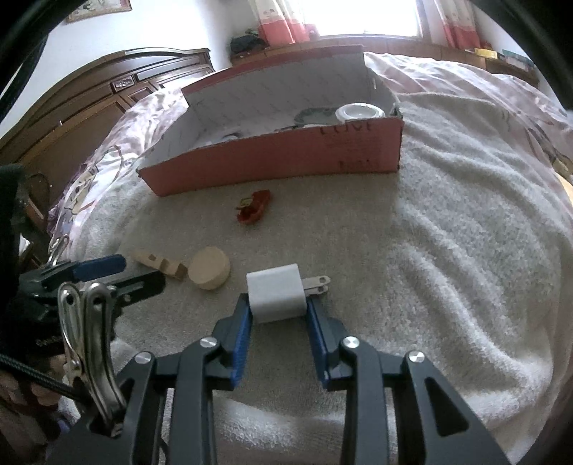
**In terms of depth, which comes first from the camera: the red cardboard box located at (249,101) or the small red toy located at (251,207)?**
the small red toy

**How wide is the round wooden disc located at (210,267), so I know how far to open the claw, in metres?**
0.030 m

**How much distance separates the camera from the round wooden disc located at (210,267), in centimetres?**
14.6 cm

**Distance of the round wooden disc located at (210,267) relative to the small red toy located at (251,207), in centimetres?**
5.4 cm

